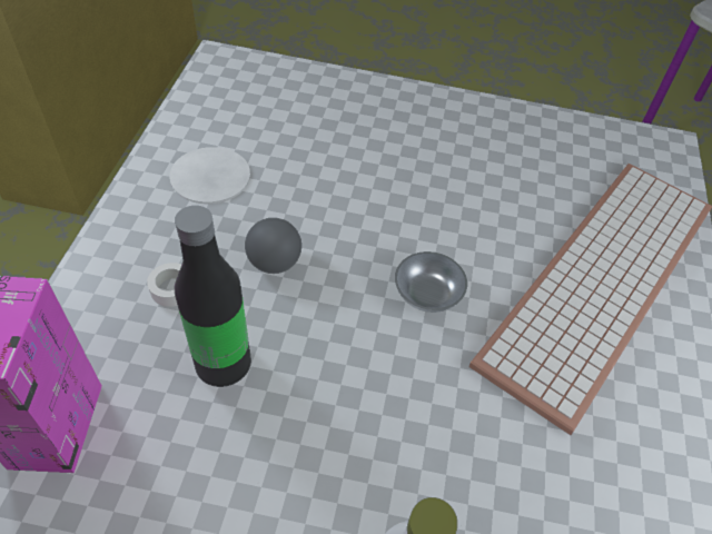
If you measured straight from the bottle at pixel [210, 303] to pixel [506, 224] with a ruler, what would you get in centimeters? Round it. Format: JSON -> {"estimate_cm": 44}
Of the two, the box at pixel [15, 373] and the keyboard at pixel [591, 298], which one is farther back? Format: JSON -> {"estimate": "keyboard"}
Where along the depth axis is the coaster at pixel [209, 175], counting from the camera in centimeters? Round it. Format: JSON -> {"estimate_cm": 90}
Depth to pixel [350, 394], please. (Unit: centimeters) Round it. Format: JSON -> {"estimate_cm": 72}
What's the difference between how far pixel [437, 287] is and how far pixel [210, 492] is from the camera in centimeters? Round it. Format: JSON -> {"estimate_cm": 16}
